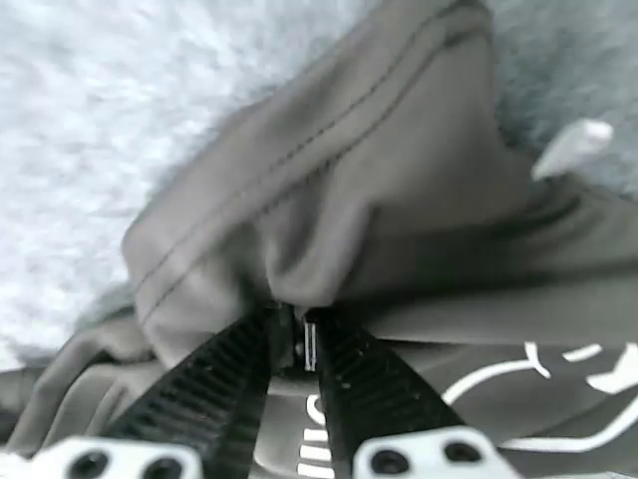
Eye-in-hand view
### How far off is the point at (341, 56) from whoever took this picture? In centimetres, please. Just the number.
9.4

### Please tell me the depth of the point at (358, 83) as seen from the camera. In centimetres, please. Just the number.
9.5

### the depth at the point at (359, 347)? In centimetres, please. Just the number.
10.2

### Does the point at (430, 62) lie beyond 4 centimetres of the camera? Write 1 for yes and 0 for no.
1

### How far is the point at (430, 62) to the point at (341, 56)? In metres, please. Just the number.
0.018

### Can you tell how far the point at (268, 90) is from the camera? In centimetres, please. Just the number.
10.0

